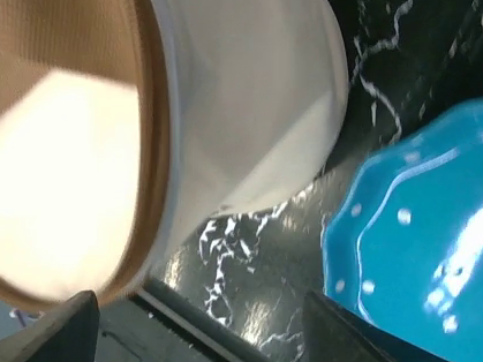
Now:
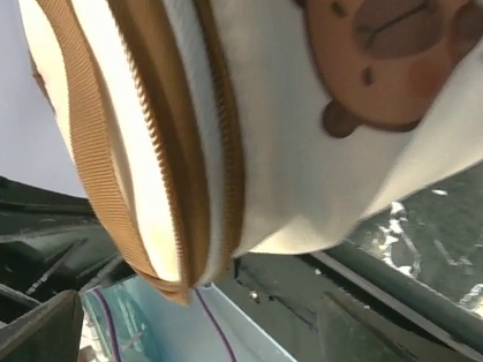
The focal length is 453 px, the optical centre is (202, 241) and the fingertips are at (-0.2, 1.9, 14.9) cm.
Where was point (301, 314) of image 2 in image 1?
[132, 349]
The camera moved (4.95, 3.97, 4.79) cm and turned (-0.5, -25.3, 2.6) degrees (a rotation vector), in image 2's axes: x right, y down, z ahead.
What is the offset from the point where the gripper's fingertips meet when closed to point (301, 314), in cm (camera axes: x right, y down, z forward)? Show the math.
Match in image 1: (132, 349)
Lens distortion: small
With the camera's turn undone = (132, 349) rotated by (0.5, 25.3, -2.6) degrees = (341, 347)
Shift in x = 341 − 301 = 40 px
Pixels from centre = 341 − 202 = 139 px
Depth = (focal length × move right − pixels from centre × move ahead) / shift = (453 × 4.95 − 139 × 4.79) / 40 = (2242.35 − 665.81) / 40 = 1576.54 / 40 = 39.4 cm
Right of the camera = (x − centre x) × depth / focal length = (301 − 202) × 39.4 / 453 = 8.6 cm
Down from the camera = (y − centre y) × depth / focal length = (314 − 241) × 39.4 / 453 = 6.3 cm
Offset = (right, down, depth) − fingertips = (8.6, 6.3, 39.4) − (-0.2, 1.9, 14.9) = (8.8, 4.4, 24.5) cm
Between the fingers? no
